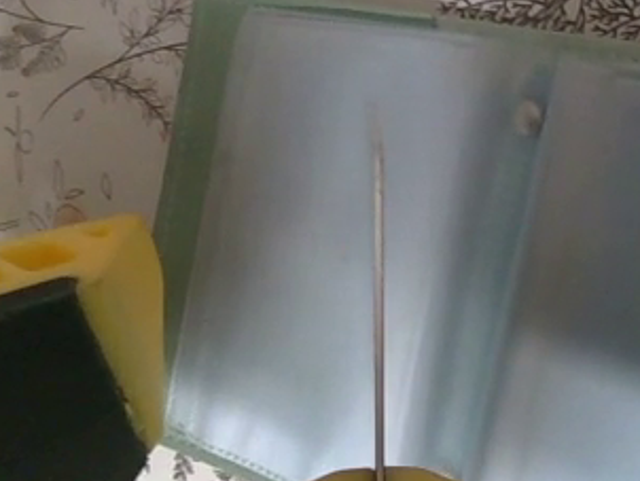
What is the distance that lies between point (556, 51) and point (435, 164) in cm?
3.1

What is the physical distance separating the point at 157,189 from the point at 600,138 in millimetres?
111

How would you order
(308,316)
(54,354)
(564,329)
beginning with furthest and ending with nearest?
(308,316) → (564,329) → (54,354)

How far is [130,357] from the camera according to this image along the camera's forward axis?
13.5cm

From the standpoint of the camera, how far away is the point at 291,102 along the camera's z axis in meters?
0.18

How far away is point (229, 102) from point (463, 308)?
0.07 meters

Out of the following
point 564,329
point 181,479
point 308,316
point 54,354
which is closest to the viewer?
point 54,354

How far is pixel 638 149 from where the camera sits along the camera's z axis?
5.44 inches

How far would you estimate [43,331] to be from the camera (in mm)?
119

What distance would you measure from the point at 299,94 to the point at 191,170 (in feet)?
0.11

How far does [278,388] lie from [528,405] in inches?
2.20

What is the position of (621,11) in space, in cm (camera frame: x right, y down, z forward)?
(5.3, -4.0, 14.0)

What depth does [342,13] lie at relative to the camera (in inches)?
6.84

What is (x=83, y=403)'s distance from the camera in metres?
0.13

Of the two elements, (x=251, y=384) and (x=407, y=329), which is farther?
(x=251, y=384)

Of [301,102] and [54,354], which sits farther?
[301,102]

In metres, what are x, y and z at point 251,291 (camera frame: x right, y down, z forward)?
(-0.015, 0.011, 0.184)

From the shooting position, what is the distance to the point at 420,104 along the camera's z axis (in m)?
0.16

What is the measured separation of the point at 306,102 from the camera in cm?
17.9

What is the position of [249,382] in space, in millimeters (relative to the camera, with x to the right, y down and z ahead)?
(-15, 31, 183)

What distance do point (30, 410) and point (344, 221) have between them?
0.246ft

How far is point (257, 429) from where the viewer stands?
0.597 feet
